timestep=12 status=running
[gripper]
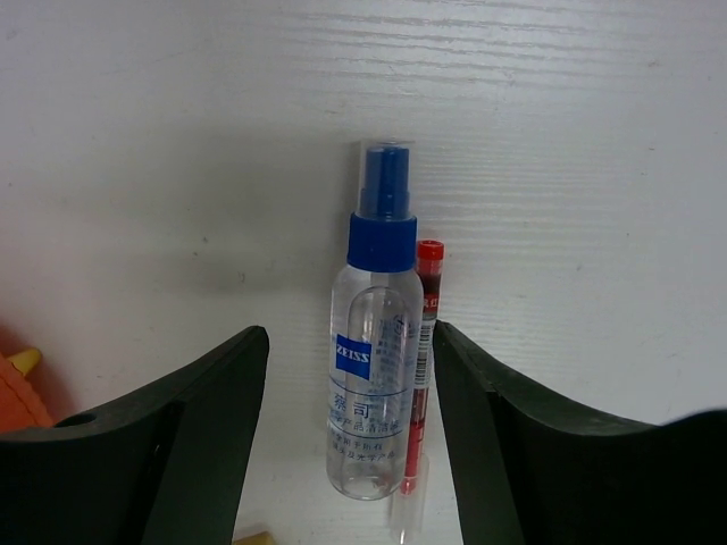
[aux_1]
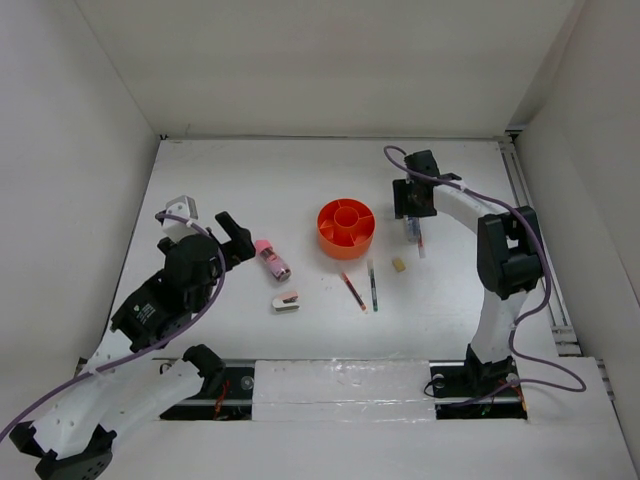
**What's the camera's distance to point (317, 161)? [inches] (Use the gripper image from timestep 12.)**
6.1 inches

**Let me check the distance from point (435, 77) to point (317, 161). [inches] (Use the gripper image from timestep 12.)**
1.9 inches

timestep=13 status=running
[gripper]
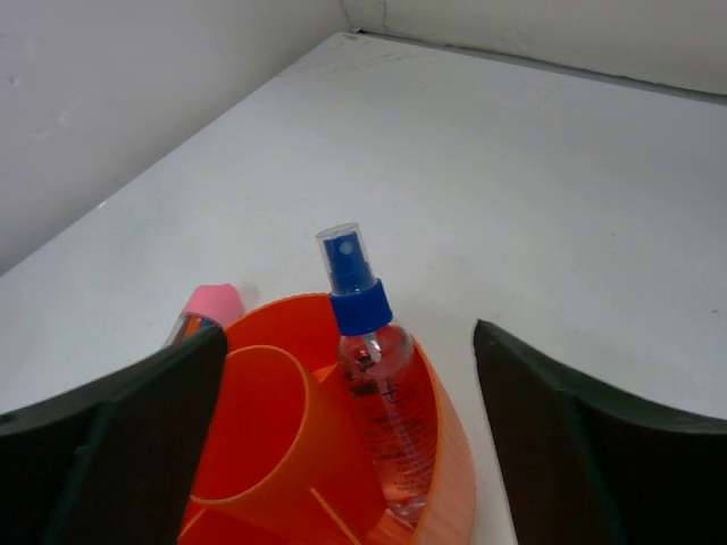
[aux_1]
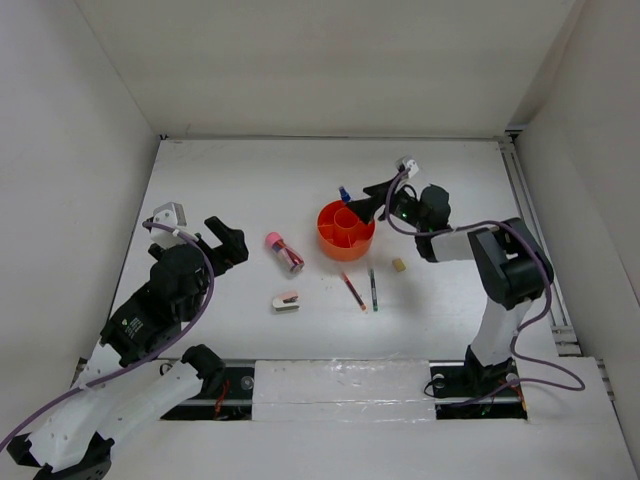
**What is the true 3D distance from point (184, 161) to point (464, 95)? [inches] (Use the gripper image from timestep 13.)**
15.1 inches

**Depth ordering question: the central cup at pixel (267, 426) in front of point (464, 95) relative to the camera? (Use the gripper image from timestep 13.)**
yep

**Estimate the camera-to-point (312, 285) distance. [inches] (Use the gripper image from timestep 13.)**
14.3 inches

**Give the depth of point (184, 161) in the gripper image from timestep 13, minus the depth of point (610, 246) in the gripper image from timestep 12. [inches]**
17.6 inches

